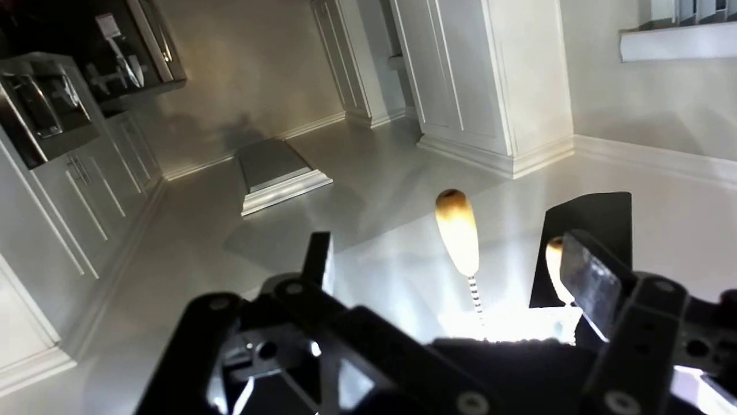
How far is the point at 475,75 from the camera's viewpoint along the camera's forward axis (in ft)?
6.38

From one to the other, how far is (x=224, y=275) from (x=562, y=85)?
167.8 centimetres

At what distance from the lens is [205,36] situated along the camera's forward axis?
4.05m

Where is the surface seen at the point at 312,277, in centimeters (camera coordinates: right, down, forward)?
(-1.7, 2.0, 12.5)

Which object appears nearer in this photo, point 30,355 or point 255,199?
point 30,355

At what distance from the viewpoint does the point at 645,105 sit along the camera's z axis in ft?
5.12

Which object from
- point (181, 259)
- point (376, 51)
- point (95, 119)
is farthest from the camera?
point (376, 51)

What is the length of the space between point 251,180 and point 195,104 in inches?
70.28

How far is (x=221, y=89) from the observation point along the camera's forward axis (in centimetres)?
418.8

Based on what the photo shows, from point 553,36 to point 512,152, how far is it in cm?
51.4

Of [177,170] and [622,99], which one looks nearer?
[622,99]

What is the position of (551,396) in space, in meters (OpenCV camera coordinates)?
(0.035, 0.036, 0.081)

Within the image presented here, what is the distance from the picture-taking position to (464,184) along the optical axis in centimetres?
198.7

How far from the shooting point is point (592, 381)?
77 millimetres

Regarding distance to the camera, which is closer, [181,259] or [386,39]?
[181,259]

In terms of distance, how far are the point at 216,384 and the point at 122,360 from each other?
1572 mm

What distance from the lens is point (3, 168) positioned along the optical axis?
61.06 inches

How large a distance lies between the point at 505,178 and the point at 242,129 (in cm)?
316.5

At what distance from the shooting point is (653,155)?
1.59 m

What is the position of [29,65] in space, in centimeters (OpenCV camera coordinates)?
(-175.2, -73.5, 217.2)

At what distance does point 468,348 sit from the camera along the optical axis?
0.09 metres

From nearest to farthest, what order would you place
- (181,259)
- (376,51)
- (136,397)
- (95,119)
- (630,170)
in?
(136,397) → (630,170) → (181,259) → (95,119) → (376,51)

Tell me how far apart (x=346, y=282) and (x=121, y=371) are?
2.450ft
